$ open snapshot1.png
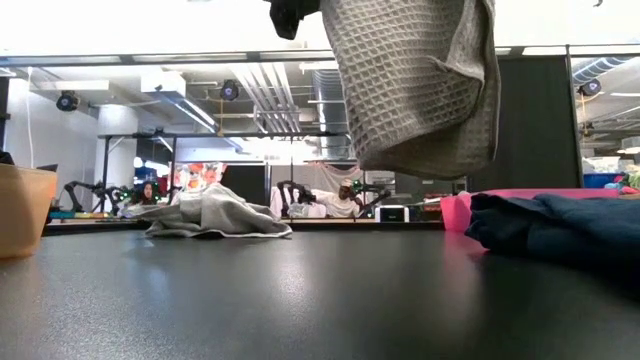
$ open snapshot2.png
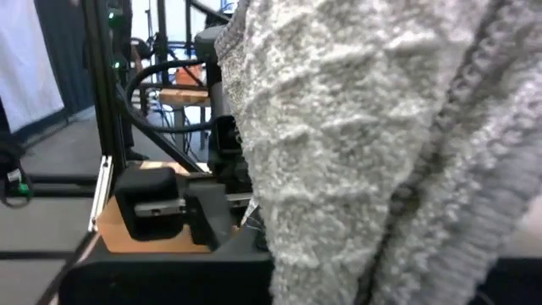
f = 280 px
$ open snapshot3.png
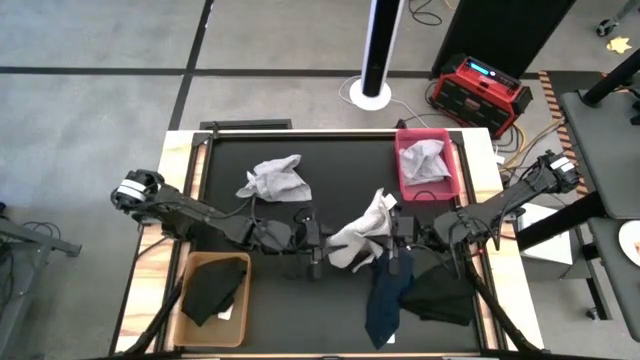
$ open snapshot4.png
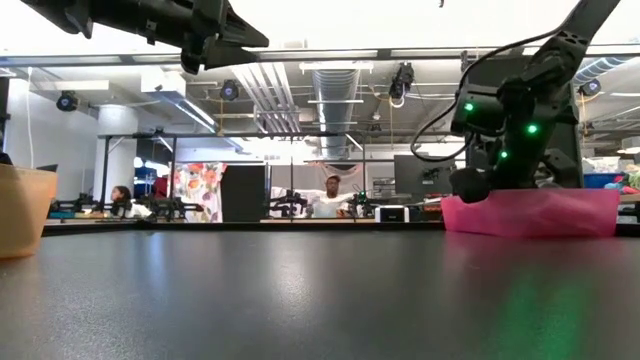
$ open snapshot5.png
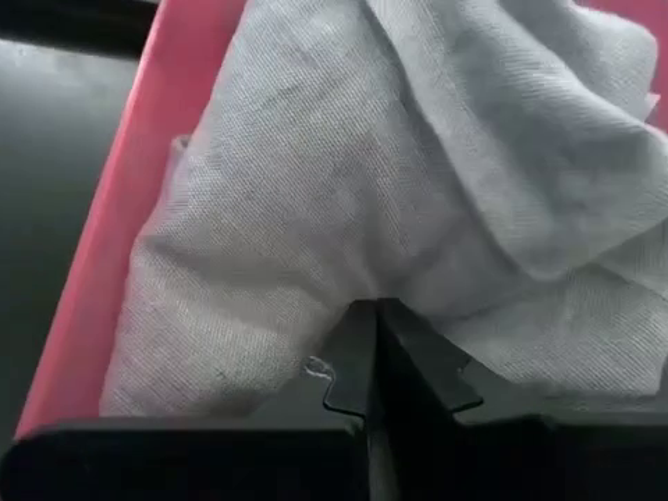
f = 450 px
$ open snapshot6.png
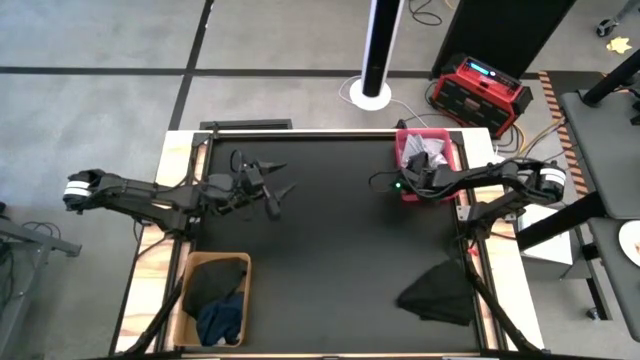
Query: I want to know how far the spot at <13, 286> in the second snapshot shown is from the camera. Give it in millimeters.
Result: ~407mm
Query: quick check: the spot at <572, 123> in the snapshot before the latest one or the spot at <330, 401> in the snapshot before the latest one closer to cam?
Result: The spot at <330, 401> in the snapshot before the latest one
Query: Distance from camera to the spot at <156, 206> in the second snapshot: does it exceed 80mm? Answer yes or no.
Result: Yes
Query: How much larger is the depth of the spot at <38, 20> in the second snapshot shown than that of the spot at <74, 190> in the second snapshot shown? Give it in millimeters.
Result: ~2069mm
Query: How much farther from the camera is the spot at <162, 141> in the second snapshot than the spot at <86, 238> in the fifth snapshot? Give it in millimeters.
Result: 506mm
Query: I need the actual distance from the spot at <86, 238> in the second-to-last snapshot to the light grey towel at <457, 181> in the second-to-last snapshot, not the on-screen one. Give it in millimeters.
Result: ~72mm
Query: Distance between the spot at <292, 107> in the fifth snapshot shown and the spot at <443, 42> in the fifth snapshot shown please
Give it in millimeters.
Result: ~34mm
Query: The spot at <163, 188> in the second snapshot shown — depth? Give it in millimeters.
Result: ~197mm
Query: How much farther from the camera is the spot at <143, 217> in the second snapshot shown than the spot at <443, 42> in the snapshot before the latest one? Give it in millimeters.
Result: 115mm
